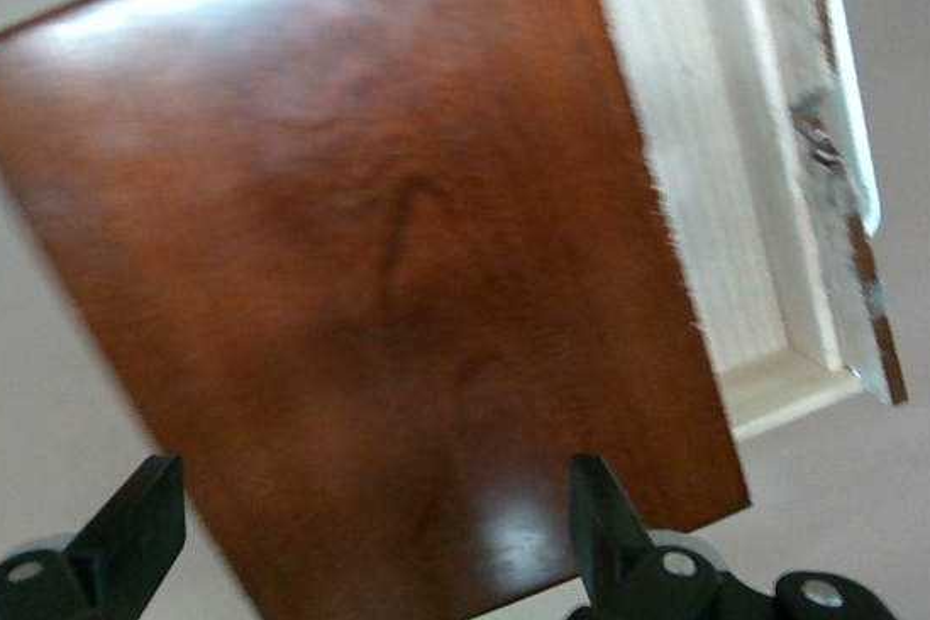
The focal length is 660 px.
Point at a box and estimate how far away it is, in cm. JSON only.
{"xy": [346, 248], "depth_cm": 28.1}
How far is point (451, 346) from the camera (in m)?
0.298
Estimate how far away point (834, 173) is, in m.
0.315
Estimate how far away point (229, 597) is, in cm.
56.9
